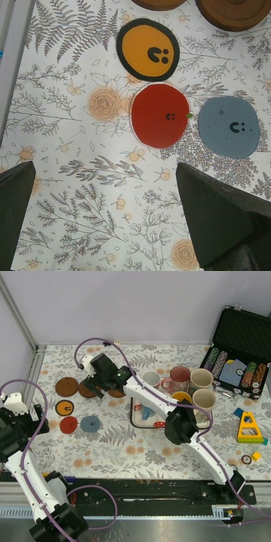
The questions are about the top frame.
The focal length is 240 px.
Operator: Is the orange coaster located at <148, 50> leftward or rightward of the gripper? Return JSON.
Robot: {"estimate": "right"}
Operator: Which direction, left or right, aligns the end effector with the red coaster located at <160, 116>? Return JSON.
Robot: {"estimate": "right"}
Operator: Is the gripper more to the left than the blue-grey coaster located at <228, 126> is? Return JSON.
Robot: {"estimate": true}
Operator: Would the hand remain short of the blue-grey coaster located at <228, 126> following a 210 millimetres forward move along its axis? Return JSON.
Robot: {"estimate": false}
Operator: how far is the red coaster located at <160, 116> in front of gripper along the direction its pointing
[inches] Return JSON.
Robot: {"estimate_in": 5.8}
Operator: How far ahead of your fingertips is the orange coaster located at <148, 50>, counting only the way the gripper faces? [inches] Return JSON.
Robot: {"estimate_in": 8.6}
